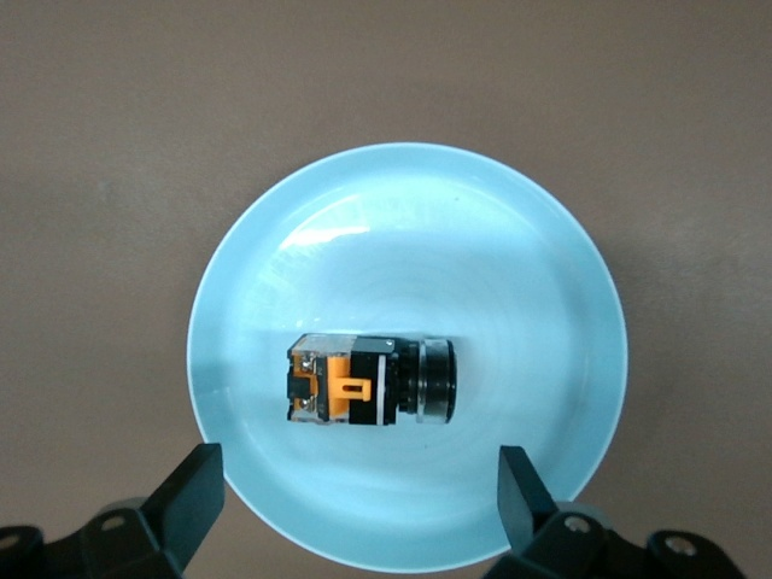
[request] Which ways, and how much each, should the gripper shift so its fingertips land on the light blue plate at pixel (403,238)?
[reply] right by 16 mm, then up by 83 mm, then forward by 47 mm
